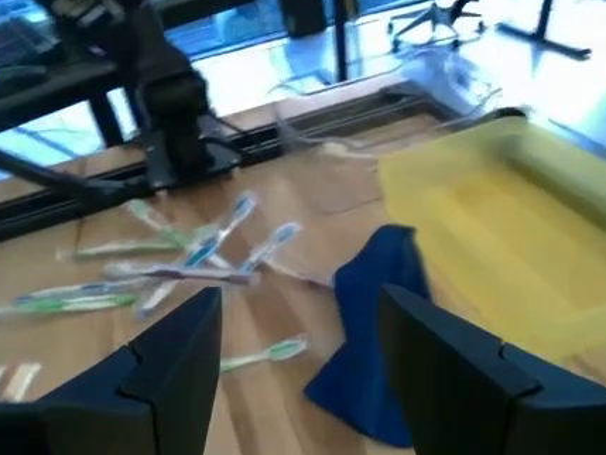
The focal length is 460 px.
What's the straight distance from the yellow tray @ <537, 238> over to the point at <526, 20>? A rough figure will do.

around 3413 millimeters

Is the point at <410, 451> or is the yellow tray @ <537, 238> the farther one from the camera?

the yellow tray @ <537, 238>

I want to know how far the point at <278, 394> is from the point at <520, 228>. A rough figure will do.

around 307 millimeters

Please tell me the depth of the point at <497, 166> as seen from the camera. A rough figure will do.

around 575 millimeters

